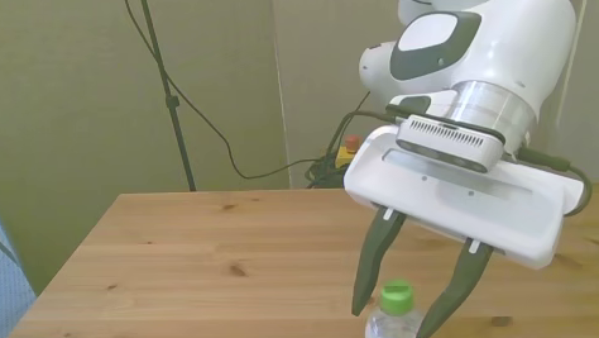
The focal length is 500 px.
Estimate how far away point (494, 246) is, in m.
0.428
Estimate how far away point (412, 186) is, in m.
0.447
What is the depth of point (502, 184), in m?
0.418
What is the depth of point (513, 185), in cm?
41.4
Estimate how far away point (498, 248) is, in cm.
42.6
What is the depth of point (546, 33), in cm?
43.3
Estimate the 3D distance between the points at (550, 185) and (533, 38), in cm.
13.4
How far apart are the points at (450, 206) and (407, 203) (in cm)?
3.9
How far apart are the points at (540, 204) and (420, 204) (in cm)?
9.8
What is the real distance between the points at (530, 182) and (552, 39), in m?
0.134
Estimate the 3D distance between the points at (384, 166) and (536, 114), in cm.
14.1
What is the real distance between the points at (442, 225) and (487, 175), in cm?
6.1
